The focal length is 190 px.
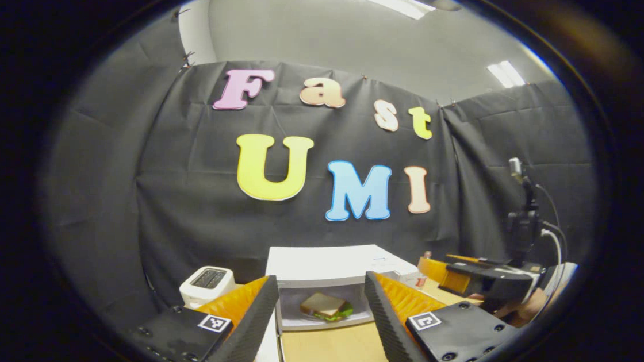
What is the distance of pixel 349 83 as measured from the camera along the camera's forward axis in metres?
0.982

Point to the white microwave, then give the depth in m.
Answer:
(324,262), 0.513 m

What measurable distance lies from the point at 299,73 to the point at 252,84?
0.962ft

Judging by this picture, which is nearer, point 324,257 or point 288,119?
point 324,257

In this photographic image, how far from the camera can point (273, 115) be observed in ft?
2.811

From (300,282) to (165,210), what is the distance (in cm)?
68.9

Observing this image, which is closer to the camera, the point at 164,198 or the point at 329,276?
the point at 329,276

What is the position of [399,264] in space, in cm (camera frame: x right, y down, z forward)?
(24.6, 28.8, 48.1)

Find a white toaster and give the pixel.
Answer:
(207, 281)

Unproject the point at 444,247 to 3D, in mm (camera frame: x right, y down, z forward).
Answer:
(801, 469, 928)

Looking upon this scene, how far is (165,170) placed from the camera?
1.999ft

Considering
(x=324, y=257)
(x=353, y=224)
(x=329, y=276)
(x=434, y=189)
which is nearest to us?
(x=329, y=276)

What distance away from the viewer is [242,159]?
30.09 inches

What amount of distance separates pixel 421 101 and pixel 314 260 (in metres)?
1.391

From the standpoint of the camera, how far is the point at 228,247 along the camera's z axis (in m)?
0.665

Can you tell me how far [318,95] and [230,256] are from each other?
1021 millimetres

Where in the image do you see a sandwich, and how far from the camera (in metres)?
(327, 307), 0.472 metres

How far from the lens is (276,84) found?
0.877m

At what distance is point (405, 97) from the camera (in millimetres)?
1097

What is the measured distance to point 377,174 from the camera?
3.145 ft
